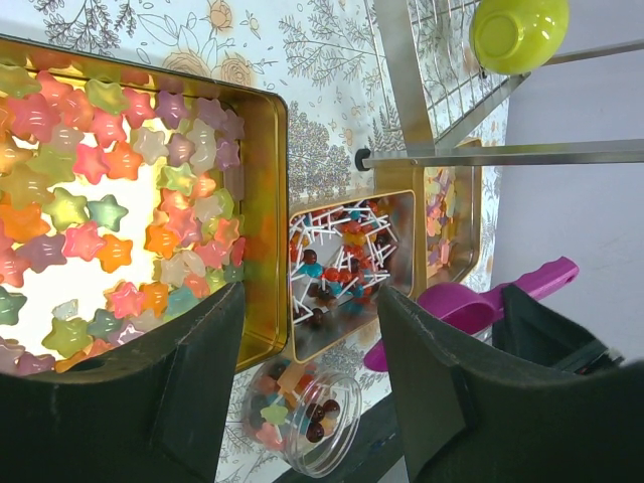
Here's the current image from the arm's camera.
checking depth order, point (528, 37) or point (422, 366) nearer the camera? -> point (422, 366)
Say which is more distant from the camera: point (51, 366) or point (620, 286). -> point (620, 286)
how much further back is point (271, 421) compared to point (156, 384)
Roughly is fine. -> 24 centimeters
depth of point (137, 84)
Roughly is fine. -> 21 centimeters
